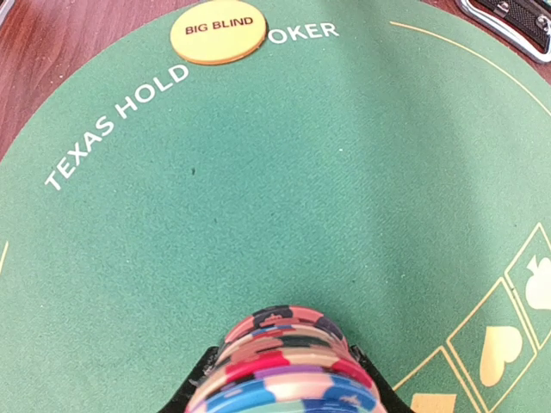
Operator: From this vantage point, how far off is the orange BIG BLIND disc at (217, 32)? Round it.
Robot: ~13 centimeters
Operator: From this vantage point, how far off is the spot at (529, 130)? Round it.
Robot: ~13 centimeters
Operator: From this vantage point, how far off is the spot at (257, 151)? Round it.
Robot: ~11 centimeters
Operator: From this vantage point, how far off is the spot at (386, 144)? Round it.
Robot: ~12 centimeters
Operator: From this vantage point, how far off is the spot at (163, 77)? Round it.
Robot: ~12 centimeters
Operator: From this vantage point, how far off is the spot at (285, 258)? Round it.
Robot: ~10 centimeters
